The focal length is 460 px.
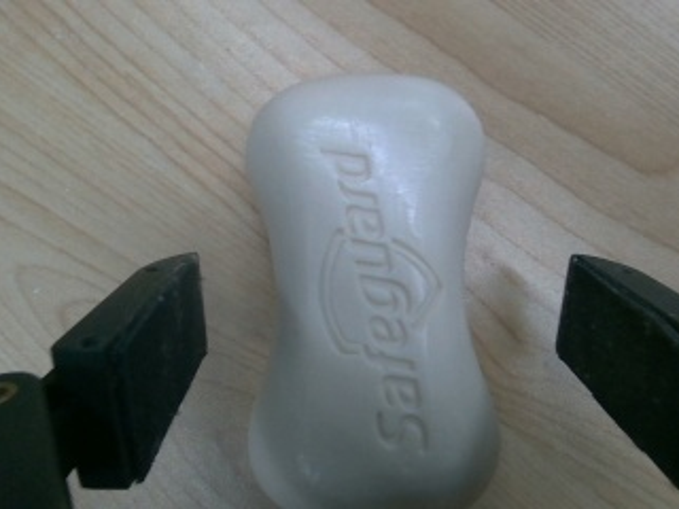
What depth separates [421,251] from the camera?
0.086m

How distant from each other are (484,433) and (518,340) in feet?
0.112

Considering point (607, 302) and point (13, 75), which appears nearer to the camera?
point (607, 302)

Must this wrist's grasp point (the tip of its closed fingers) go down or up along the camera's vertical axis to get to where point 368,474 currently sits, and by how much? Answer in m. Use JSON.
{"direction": "down", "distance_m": 0.031}

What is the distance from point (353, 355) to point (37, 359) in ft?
0.285

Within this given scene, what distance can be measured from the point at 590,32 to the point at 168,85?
11.3 centimetres

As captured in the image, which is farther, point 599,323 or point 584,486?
point 584,486

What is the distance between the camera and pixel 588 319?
84 mm

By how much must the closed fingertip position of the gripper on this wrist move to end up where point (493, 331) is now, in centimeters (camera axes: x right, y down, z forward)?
(2.8, 1.1, 0.3)

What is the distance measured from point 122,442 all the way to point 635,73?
14.2cm

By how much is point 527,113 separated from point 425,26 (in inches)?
1.39

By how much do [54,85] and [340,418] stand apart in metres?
0.114

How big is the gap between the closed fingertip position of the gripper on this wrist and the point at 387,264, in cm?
2.8

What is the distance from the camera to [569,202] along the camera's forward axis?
0.117 meters

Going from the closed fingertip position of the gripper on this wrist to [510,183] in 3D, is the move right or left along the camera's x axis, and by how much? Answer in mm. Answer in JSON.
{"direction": "right", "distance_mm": 34}

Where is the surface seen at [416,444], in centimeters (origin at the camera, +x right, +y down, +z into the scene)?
(1.4, 3.4, 8.3)

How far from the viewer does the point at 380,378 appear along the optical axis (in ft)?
0.273

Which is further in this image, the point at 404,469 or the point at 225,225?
the point at 225,225

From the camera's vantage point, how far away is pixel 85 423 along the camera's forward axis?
6.4 centimetres

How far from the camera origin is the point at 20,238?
0.120 metres

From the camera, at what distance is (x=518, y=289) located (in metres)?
0.116

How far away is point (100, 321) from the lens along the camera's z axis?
0.069m

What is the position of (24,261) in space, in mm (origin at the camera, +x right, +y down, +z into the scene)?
(-82, 2, 119)

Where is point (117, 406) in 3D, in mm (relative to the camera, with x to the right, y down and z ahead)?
(-31, 21, 64)

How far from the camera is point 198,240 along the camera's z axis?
119 mm
